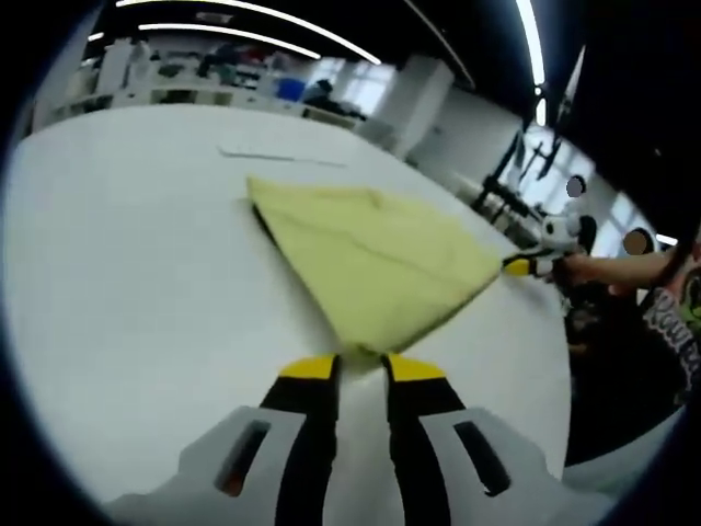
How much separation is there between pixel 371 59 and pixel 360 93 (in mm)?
986

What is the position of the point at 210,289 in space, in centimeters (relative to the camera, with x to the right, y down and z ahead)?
(-9.3, 2.0, 12.2)

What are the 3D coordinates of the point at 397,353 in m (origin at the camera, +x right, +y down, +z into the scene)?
(0.025, 0.064, 0.146)

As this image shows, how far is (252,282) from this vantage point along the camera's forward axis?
143mm

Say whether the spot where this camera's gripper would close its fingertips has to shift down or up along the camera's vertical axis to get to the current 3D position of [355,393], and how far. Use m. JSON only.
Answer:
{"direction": "down", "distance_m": 0.024}

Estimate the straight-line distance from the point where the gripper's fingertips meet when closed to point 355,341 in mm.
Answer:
9

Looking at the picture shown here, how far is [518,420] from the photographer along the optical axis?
0.125 meters

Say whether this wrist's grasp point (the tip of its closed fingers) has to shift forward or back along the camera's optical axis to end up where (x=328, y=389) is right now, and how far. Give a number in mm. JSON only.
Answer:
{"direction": "back", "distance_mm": 47}

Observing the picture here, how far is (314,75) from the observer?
459.0 centimetres

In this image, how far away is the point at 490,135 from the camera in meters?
3.567

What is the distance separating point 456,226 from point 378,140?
2.393 meters

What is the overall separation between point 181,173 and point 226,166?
6.9cm

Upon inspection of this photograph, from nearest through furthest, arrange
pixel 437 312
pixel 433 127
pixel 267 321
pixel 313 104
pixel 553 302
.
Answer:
pixel 267 321, pixel 437 312, pixel 553 302, pixel 313 104, pixel 433 127

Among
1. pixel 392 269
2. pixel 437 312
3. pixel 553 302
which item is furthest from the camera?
pixel 553 302

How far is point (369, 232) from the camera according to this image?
0.831ft

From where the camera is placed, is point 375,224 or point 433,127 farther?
point 433,127

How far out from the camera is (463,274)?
278mm

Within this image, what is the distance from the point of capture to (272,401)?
66 mm

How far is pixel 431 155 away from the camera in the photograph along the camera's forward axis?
4.355 metres

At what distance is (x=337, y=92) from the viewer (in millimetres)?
4694

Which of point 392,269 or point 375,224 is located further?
point 375,224

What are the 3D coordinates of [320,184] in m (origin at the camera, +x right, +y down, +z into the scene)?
(-0.058, -0.105, 0.324)

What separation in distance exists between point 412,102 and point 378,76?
1455 mm

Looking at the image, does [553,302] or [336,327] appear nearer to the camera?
[336,327]

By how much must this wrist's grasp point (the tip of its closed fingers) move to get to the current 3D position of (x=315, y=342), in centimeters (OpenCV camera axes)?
(-2.4, 0.0, 0.5)

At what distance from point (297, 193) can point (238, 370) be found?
204 mm

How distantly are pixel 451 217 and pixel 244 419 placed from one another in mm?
518
